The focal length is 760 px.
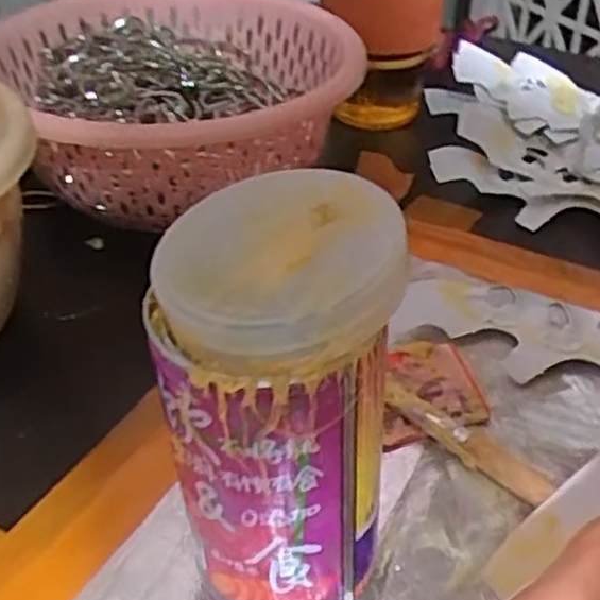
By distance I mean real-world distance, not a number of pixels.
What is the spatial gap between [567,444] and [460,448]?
0.053m

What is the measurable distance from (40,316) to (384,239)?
0.252 metres

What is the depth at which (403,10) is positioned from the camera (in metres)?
0.495

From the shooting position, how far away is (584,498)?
27.9cm

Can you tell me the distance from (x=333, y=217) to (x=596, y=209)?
30.9 centimetres

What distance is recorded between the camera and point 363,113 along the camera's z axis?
1.858 ft

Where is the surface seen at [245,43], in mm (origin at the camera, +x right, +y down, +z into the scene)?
(-38, -183, 545)

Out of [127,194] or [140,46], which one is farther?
[140,46]

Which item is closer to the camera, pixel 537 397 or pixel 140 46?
pixel 537 397

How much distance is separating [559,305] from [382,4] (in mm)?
234

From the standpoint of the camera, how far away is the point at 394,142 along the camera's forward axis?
547mm

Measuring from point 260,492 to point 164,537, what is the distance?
0.099m

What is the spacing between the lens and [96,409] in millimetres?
358

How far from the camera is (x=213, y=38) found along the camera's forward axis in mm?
551

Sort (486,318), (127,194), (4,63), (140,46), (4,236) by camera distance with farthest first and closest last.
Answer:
1. (140,46)
2. (4,63)
3. (127,194)
4. (486,318)
5. (4,236)

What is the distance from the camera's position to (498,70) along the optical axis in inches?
21.63

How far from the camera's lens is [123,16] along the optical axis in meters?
0.533

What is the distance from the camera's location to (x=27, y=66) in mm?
495

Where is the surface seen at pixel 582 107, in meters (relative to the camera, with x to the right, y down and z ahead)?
(0.196, -0.133, 0.524)

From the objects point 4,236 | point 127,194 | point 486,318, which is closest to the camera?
point 4,236

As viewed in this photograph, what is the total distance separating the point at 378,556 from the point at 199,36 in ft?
1.338

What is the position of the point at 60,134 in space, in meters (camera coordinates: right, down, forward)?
(-0.119, -0.082, 0.382)

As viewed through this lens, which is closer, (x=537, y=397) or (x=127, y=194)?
(x=537, y=397)
